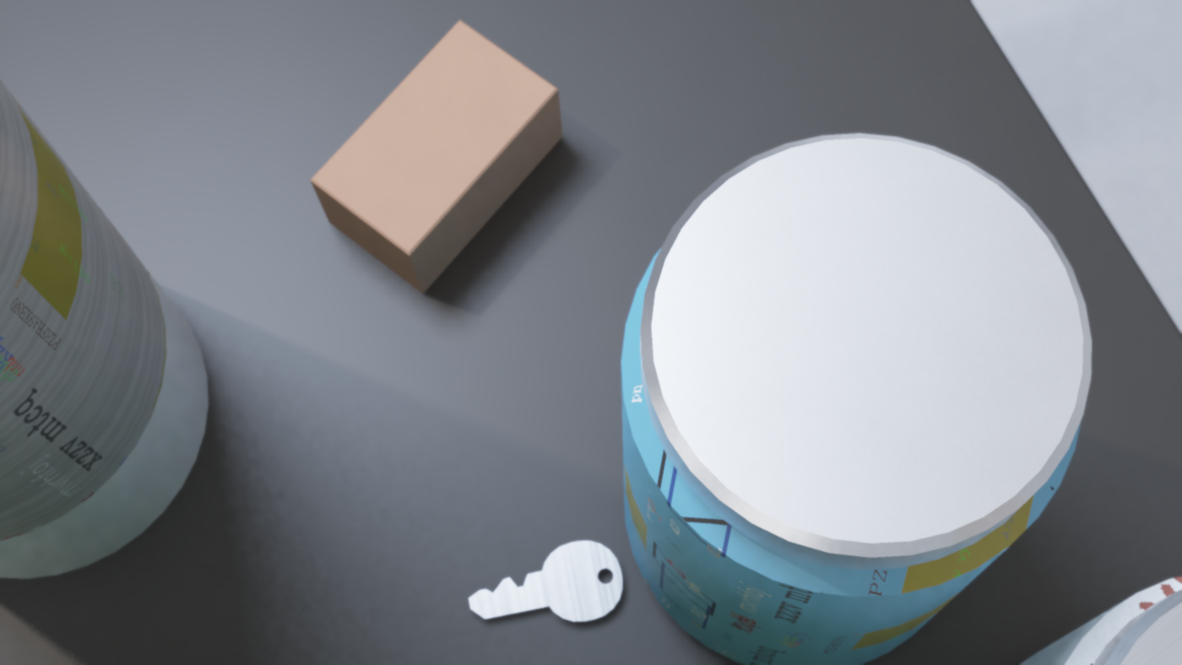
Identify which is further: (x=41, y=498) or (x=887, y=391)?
(x=41, y=498)

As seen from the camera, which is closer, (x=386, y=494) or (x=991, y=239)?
(x=991, y=239)

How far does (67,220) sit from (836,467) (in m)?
0.16

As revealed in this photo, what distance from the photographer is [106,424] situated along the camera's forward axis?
0.35 meters

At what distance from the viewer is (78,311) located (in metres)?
0.32

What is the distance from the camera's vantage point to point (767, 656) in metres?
0.36

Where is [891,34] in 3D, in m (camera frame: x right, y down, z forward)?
(0.084, -0.084, 0.445)

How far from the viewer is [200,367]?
1.345 ft

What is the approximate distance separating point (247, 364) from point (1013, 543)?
20.2 cm

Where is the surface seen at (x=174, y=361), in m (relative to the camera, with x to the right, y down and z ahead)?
(-0.101, 0.007, 0.383)

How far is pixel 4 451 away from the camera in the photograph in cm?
32.0

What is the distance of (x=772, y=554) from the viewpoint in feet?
0.92

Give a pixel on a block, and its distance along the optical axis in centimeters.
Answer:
[440,155], 40.5 centimeters

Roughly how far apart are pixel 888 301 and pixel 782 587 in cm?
5.5

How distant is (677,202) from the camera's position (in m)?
0.43

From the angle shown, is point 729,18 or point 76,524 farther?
point 729,18

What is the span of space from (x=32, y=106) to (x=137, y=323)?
12.2 cm

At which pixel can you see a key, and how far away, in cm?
[559,586], 39.2 cm

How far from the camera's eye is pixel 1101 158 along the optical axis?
48.82 inches
